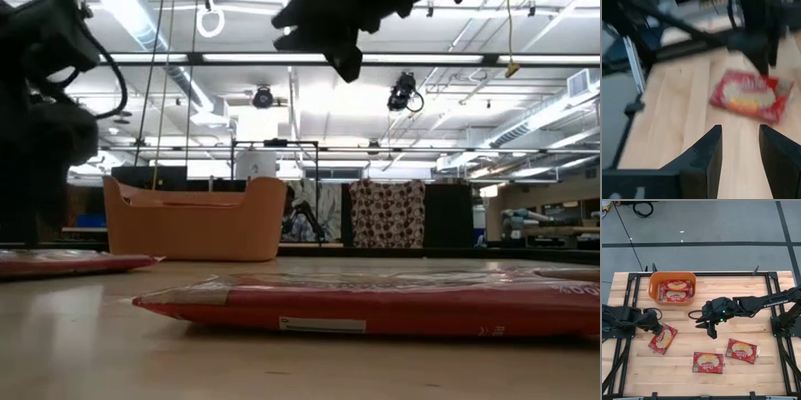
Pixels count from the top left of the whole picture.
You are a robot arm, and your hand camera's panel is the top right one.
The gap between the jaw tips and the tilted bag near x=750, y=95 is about 27.1 cm.
